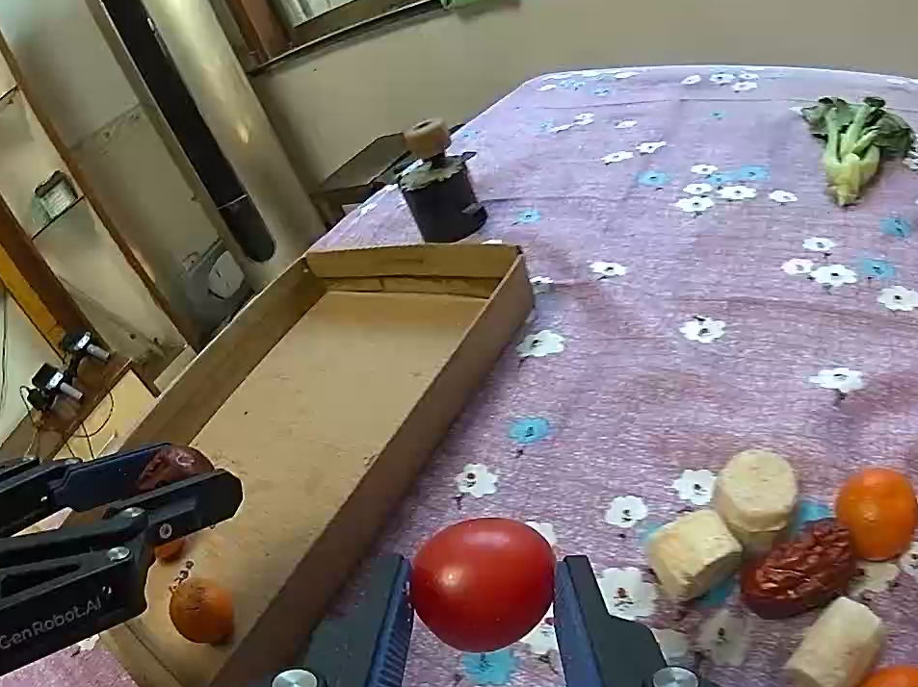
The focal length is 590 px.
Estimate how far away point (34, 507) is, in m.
0.18
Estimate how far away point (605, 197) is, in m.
0.42
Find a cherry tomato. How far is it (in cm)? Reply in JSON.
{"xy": [878, 505], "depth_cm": 17.5}
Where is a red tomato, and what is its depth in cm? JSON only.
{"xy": [482, 579], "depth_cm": 11.9}
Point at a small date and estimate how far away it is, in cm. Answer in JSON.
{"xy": [808, 571], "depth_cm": 17.2}
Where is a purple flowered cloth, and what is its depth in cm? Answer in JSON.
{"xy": [691, 349], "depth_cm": 28.5}
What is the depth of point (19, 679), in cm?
27.0
